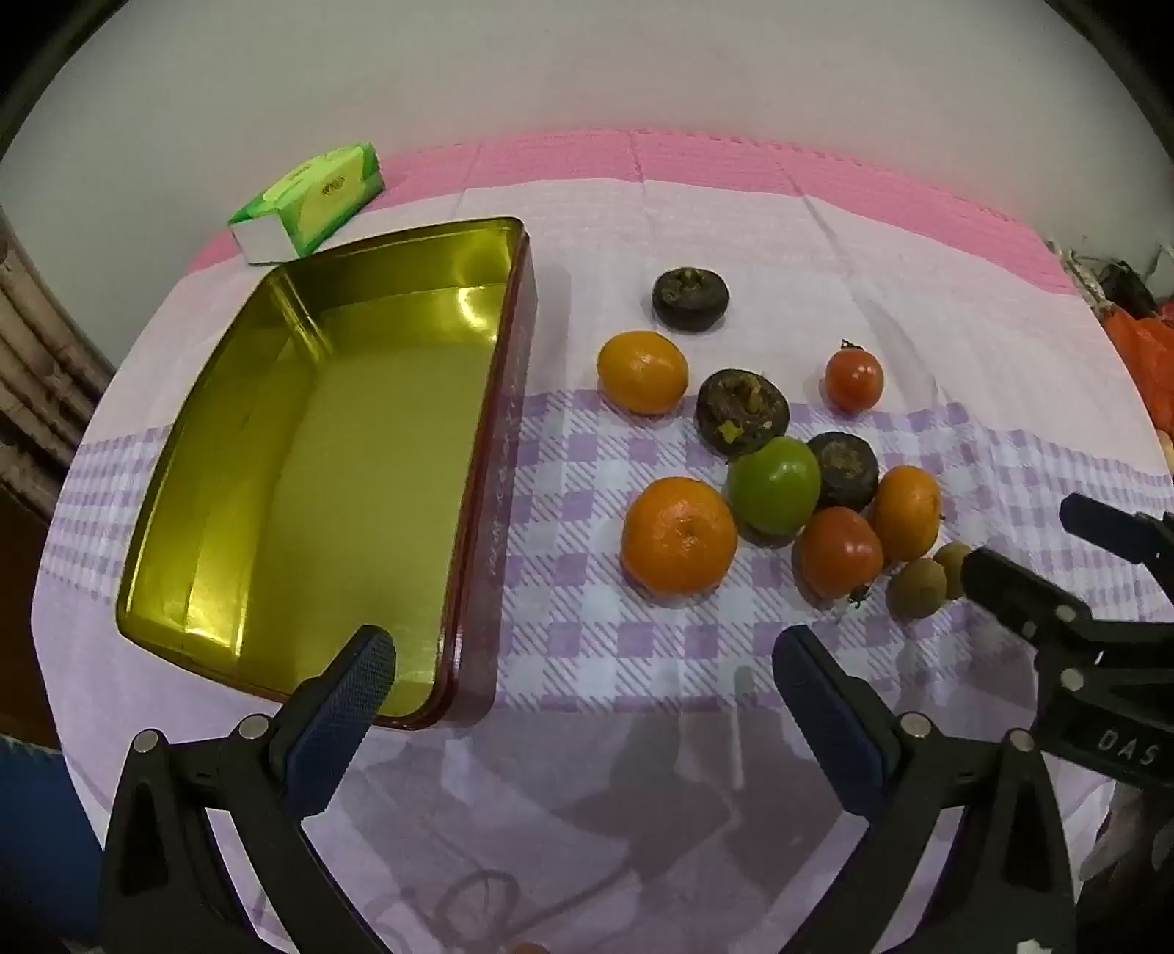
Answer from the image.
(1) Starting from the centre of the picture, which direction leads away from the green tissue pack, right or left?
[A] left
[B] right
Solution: B
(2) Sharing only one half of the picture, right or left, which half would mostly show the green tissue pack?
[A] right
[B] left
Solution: B
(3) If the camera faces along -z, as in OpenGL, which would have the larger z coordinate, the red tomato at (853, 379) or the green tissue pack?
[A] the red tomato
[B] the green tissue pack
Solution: A
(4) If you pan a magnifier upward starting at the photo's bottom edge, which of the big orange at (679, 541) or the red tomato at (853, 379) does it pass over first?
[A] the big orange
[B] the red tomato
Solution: A
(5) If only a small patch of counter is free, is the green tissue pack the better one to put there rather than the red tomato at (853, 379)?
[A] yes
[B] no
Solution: B
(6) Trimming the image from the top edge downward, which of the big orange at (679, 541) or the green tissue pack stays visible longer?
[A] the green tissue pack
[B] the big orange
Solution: B
